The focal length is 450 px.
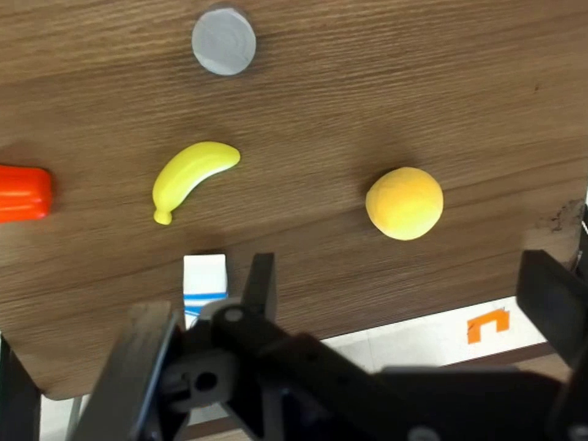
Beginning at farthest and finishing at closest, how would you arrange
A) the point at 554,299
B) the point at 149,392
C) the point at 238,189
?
the point at 238,189, the point at 554,299, the point at 149,392

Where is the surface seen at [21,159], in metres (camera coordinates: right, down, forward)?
(-0.230, -0.052, 0.396)

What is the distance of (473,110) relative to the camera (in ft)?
1.35

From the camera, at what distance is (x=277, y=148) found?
412 millimetres

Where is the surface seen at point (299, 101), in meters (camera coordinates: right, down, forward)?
(0.005, -0.104, 0.393)

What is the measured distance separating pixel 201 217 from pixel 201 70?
0.14m

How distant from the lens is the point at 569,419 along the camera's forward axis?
0.07 meters

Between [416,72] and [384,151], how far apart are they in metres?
0.08

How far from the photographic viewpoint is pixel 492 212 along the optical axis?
1.537 feet

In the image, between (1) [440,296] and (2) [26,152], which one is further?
(1) [440,296]

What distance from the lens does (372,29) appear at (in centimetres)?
37.0

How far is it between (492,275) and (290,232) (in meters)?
0.25

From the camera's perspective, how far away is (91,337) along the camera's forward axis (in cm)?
49.7

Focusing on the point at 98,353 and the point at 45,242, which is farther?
the point at 98,353

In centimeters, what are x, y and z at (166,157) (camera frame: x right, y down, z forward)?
(-11.2, -5.6, 40.5)

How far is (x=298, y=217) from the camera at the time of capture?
44.9 cm

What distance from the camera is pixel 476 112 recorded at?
0.41 metres

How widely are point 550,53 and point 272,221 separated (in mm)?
300

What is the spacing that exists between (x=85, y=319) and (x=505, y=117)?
1.542ft

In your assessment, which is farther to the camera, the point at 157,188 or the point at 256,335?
the point at 157,188

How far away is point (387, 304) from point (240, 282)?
172 millimetres

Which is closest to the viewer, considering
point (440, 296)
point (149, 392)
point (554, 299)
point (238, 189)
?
point (149, 392)

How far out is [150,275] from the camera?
465 mm
